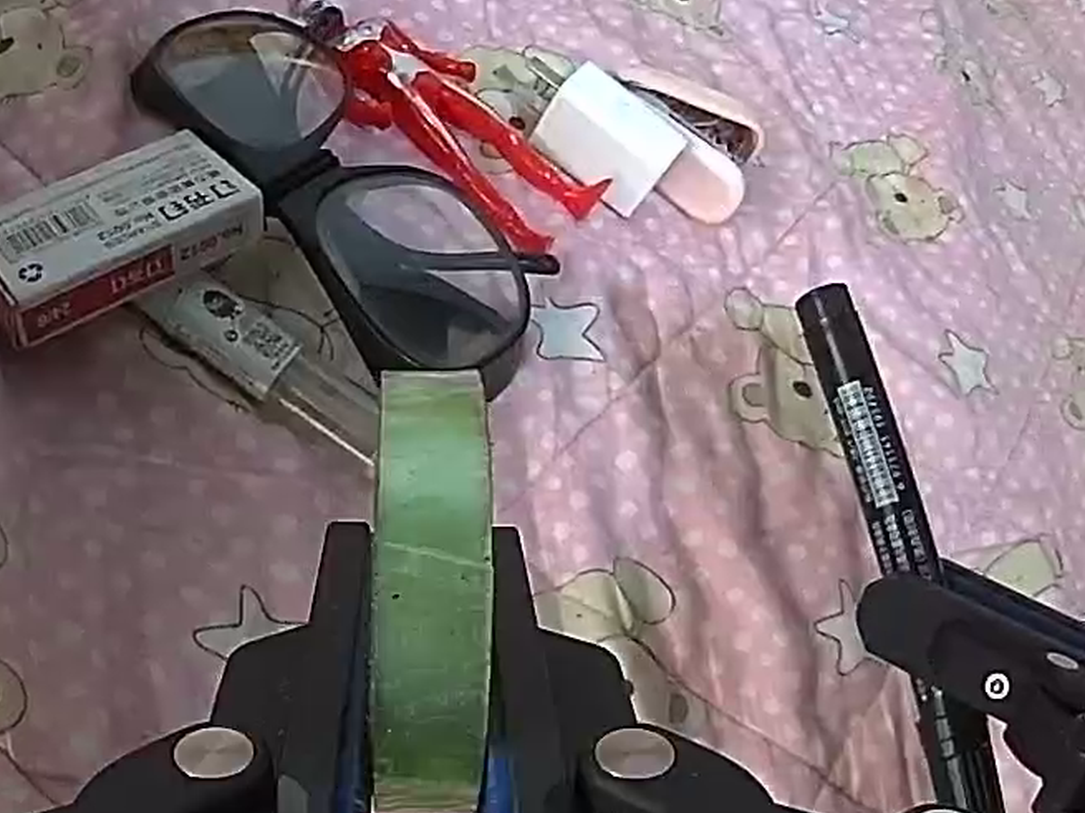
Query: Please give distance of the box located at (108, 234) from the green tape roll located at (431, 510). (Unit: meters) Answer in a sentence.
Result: In the real scene, the box located at (108, 234) and the green tape roll located at (431, 510) are separated by 0.170 meters, point to point.
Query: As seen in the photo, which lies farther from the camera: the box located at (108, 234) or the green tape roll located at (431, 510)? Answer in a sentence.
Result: Checking the box located at (108, 234) against the green tape roll located at (431, 510), the farther from the camera turns out to be the box.
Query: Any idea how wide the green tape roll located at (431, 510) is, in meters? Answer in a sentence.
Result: Width-wise, the green tape roll located at (431, 510) comes in at 0.010 meters.
